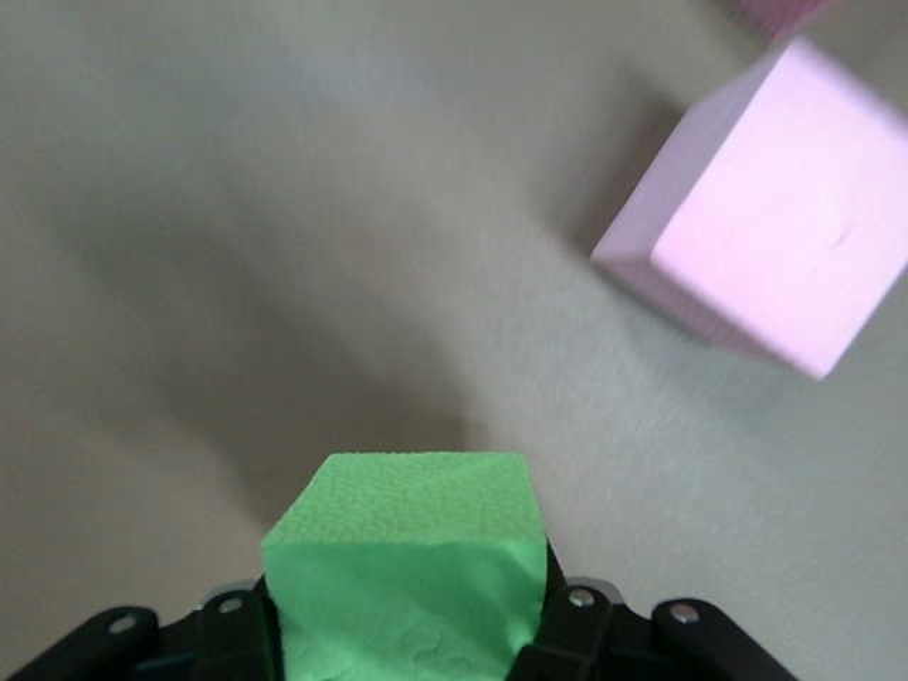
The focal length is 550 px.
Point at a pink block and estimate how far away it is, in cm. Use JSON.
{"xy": [761, 230], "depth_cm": 14.3}
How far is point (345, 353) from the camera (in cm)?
20.0
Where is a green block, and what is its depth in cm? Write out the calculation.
Pixel: (405, 561)
Opposite edges: (264, 566), (545, 566)
Size in the image = 545 - 264 = 281 px
Real size ~ 5.7 cm
Distance from the camera = focal length * real size / size in the image = 550 * 5.7 / 281 = 11.2 cm
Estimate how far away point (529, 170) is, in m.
0.20
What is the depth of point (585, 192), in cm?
19.6
